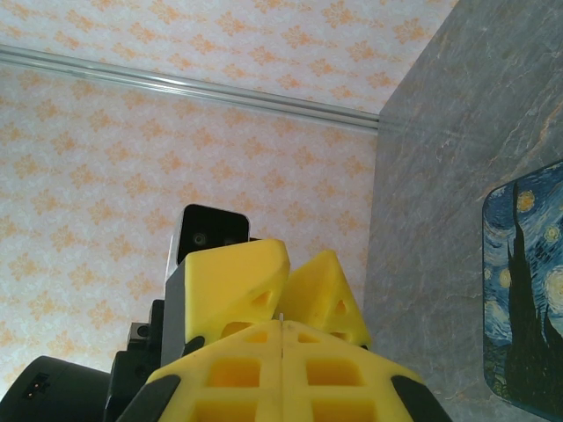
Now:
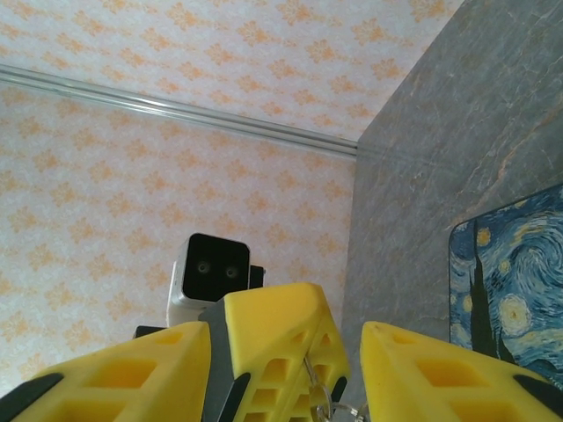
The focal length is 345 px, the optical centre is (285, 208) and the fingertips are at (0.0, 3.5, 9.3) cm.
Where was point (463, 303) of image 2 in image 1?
[499, 278]
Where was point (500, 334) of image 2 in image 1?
[547, 312]
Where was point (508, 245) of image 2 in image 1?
[558, 209]
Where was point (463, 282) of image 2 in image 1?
[499, 254]
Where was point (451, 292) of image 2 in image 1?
[485, 266]
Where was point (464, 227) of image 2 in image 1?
[500, 192]
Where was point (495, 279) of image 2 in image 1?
[540, 249]
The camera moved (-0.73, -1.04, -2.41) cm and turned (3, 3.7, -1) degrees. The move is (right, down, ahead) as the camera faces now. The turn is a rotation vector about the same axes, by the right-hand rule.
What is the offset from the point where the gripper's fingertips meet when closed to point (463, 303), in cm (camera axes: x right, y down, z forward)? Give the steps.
In image 1: (499, 278)
Lens distortion: small
Without the rotation = (499, 278) rotated by (-3, -3.7, 1) degrees = (470, 298)
Parallax in x = 470 − 463 = 7 px, too small to triangulate
Depth by eye ≈ 24.0 cm
Right of the camera = (x − centre x) × depth ÷ focal length = (463 − 285) × 24.0 ÷ 345 = 12.4 cm
Down from the camera = (y − centre y) × depth ÷ focal length = (303 − 208) × 24.0 ÷ 345 = 6.6 cm
From the fingertips = (right, down, depth) − fingertips = (12.4, 6.6, 24.0) − (0.0, 3.5, 9.3) = (12.4, 3.1, 14.7) cm
Would closing now pinch that exact spot? no
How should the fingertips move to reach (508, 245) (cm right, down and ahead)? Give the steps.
In image 1: (558, 209)
Lens distortion: small
Without the rotation = (558, 209) rotated by (-3, -3.7, 1) degrees = (524, 231)
Parallax in x = 524 − 508 = 16 px
Pixels from centre = 524 − 285 = 239 px
Depth = (focal length × move right − pixels from centre × move ahead) ÷ parallax = (345 × (-0.73) − 239 × (-2.41)) ÷ 16 = (-251.85 − (-575.99)) ÷ 16 = 324.14 ÷ 16 = 20.3 cm
Right of the camera ≈ 13.4 cm
Down from the camera ≈ 2.2 cm
From the fingertips = (right, down, depth) − fingertips = (13.4, 2.2, 20.3) − (0.0, 3.5, 9.3) = (13.4, -1.3, 11.0) cm
Would closing now pinch that exact spot? no
